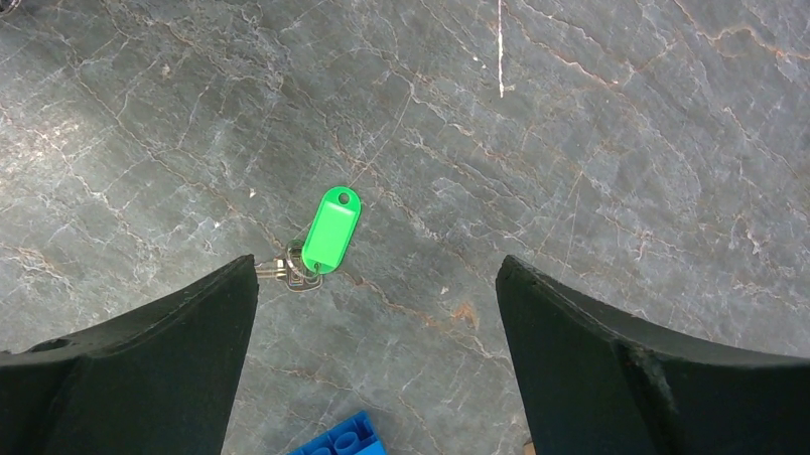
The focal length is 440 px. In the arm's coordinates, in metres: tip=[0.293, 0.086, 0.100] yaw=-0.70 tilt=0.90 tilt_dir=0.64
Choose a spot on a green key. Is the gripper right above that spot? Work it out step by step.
Green key: pixel (328, 234)
Going straight down, the gripper lands at: (331, 242)
Gap right in the picture ≈ -0.002 m
Gap up in the picture ≈ 0.005 m
Picture right, in the arm's axes = (cos(yaw), sin(yaw)) = (cos(-0.70), sin(-0.70)) = (0.765, -0.644)
Picture up, in the arm's axes = (-sin(yaw), cos(yaw)) = (0.644, 0.765)
Move = gap right × picture right + gap up × picture up = -0.002 × (0.765, -0.644) + 0.005 × (0.644, 0.765) = (0.002, 0.005) m
Goal = tip + move = (0.293, 0.086) + (0.002, 0.005) = (0.295, 0.091) m
Length of the move = √(0.002² + 0.005²) = 0.005 m
Lined up (within 0.02 m)? 0.005 < 0.02, so yes
